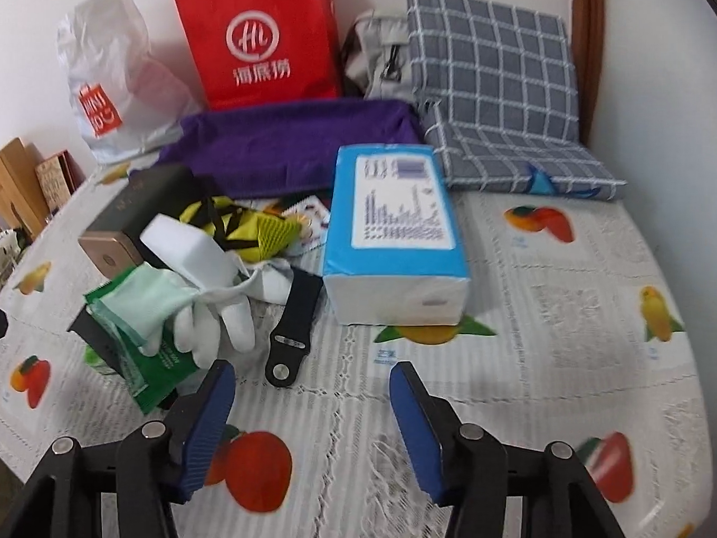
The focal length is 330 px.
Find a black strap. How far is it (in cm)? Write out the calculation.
Position in the image: (293, 332)
Edge pixels: (276, 325), (311, 332)
Apparent size = sqrt((311 - 276)^2 + (332 - 325)^2) = 36 px
Actual size: about 2.5 cm
Depth = focal length * actual size / apparent size = 330 * 2.5 / 36 = 22.9 cm
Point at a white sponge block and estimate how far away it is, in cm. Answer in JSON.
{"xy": [187, 247], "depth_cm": 21.5}
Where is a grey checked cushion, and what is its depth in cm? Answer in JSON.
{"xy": [490, 63], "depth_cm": 31.5}
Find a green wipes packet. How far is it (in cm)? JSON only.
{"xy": [147, 364], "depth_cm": 19.9}
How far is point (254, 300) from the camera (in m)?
0.257
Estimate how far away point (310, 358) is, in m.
0.216
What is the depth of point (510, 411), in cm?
16.8
